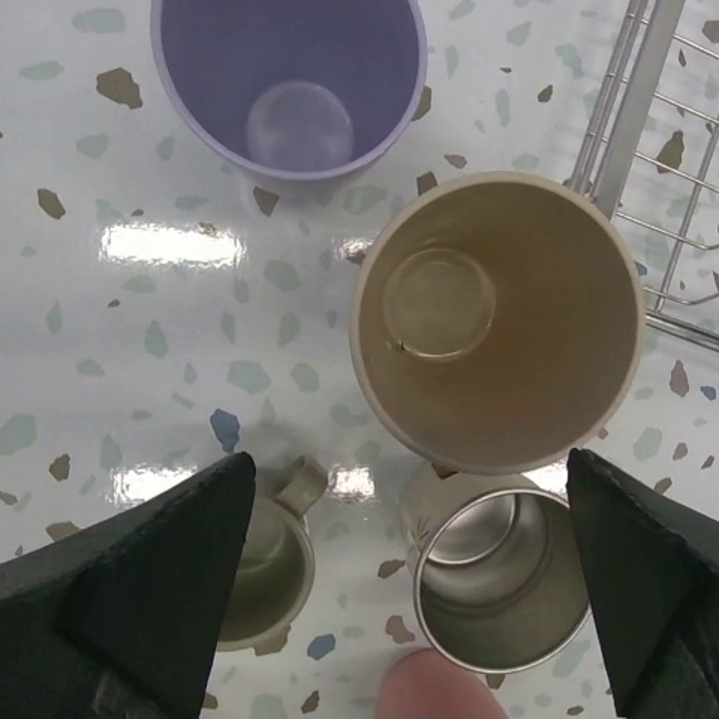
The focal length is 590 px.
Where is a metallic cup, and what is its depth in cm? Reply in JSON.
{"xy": [492, 550], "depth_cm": 31.1}
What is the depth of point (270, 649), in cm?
29.6
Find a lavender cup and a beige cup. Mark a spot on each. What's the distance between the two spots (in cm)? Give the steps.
Lavender cup: pixel (300, 89), depth: about 26.5 cm
Beige cup: pixel (499, 315), depth: about 27.7 cm
Difference in the image plane: about 13.8 cm
Depth difference = 27.7 - 26.5 = 1.2 cm
Straight-line distance = sqrt(difference in the image plane^2 + depth difference^2) = sqrt(13.8^2 + 1.2^2) = 13.9 cm
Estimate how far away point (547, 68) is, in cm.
29.2
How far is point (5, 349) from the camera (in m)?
0.254
